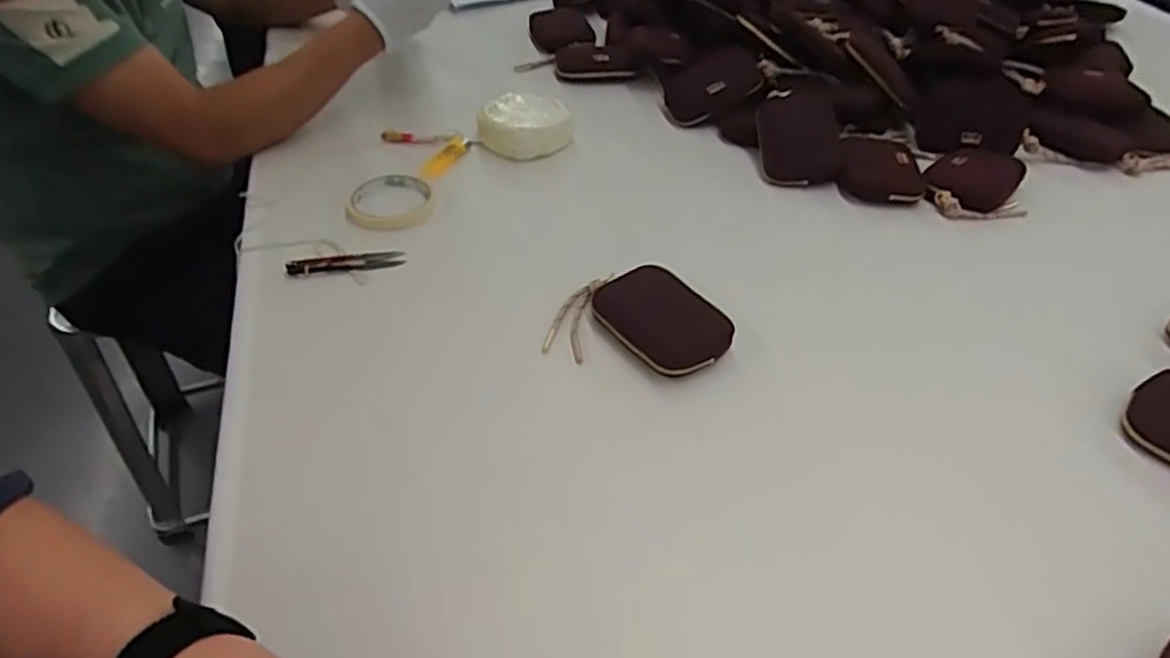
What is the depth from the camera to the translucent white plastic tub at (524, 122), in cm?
81.7
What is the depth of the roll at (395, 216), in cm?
70.2
